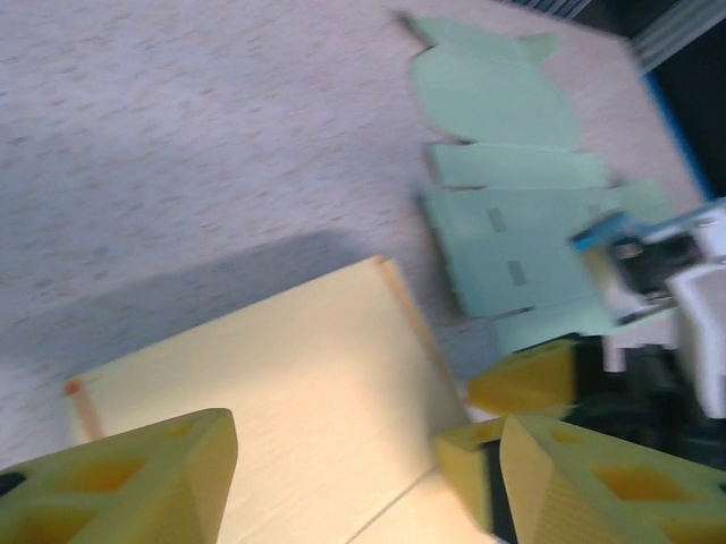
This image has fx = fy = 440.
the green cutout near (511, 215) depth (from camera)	0.360 m
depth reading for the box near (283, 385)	0.187 m
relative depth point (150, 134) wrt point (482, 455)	0.079 m
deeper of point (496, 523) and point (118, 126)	point (118, 126)
